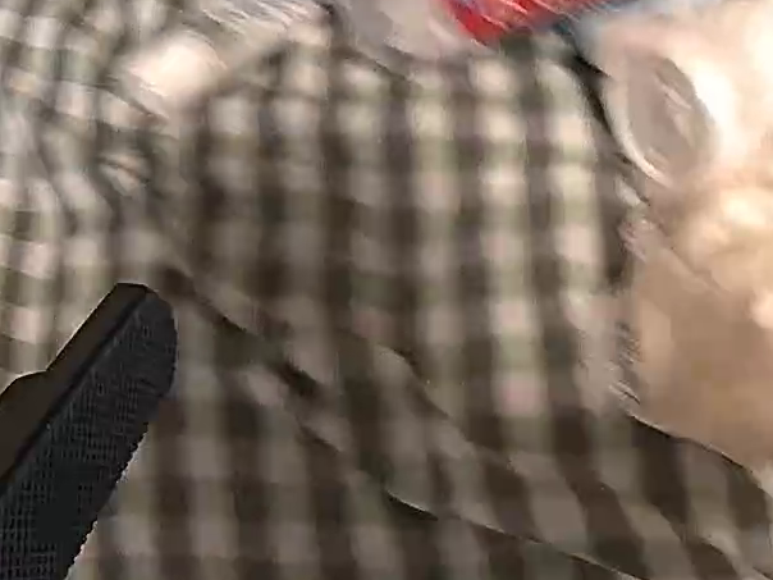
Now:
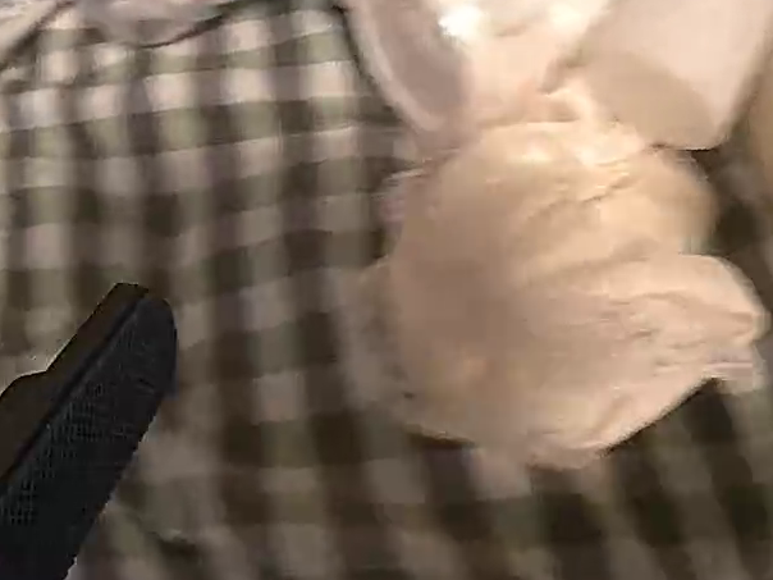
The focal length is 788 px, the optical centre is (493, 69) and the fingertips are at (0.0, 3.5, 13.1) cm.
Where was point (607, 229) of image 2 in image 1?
out of view
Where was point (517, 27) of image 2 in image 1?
[745, 109]
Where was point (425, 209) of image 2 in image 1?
[669, 253]
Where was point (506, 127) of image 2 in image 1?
[732, 191]
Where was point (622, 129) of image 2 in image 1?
out of view
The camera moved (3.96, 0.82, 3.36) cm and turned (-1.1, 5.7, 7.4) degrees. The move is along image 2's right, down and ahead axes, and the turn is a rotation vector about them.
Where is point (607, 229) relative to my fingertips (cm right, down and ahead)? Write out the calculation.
Match in image 1: out of view, so can't triangulate
Depth ≈ 12.6 cm
Right of the camera = (x - centre x) · depth / focal length = (607 - 493) · 12.6 / 788 = 1.8 cm
Down from the camera = (y - centre y) · depth / focal length = (229 - 69) · 12.6 / 788 = 2.6 cm
From the fingertips = (right, down, depth) - fingertips = (1.8, 2.6, 12.6) - (0.0, 3.5, 13.1) = (1.8, -0.9, -0.5) cm
Between the fingers? yes
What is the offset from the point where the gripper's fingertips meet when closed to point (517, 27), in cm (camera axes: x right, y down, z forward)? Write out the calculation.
Match in image 1: (745, 109)
Lens distortion: too large to triangulate
Depth ≈ 15.1 cm
Right of the camera = (x - centre x) · depth / focal length = (517 - 493) · 15.1 / 788 = 0.5 cm
Down from the camera = (y - centre y) · depth / focal length = (27 - 69) · 15.1 / 788 = -0.8 cm
From the fingertips = (right, down, depth) - fingertips = (0.5, -0.8, 15.1) - (0.0, 3.5, 13.1) = (0.5, -4.3, 2.0) cm
Between the fingers? no
